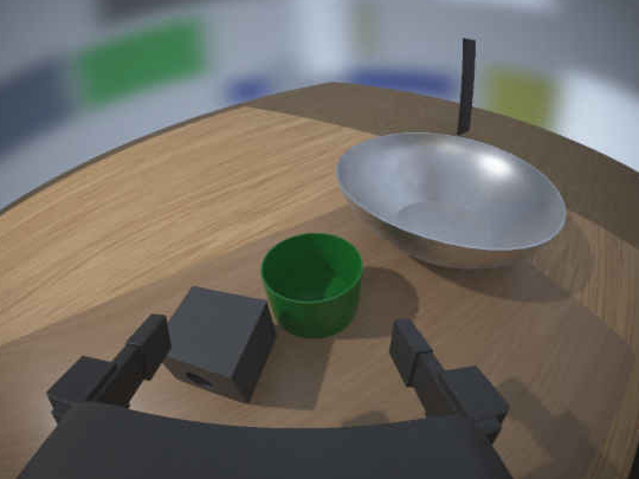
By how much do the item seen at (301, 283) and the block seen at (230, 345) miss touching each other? Roughly 6 millimetres
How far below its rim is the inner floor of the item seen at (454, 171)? Roughly 73 millimetres
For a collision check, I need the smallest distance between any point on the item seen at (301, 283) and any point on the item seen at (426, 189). Roughly 22 millimetres
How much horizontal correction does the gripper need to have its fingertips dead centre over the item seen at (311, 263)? Roughly 96 millimetres
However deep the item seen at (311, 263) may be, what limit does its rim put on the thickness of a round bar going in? Roughly 77 millimetres
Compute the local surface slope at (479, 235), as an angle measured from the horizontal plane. Roughly 0 deg
